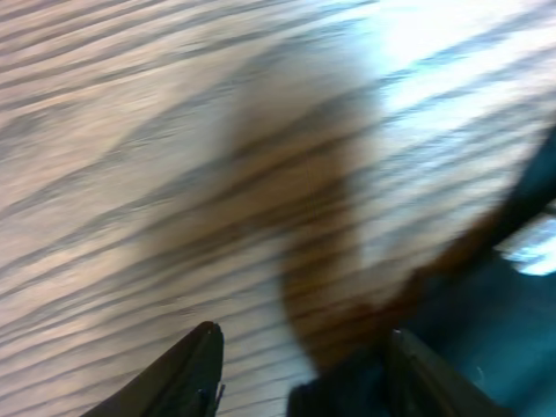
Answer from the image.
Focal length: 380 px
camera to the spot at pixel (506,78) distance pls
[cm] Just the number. 9.7
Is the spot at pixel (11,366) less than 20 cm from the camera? Yes.
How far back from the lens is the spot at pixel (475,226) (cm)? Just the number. 10.7
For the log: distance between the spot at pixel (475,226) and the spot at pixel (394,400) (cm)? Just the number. 5.5
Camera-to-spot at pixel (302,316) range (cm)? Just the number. 12.1
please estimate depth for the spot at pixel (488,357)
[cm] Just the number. 10.5
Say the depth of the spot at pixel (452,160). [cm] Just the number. 10.4
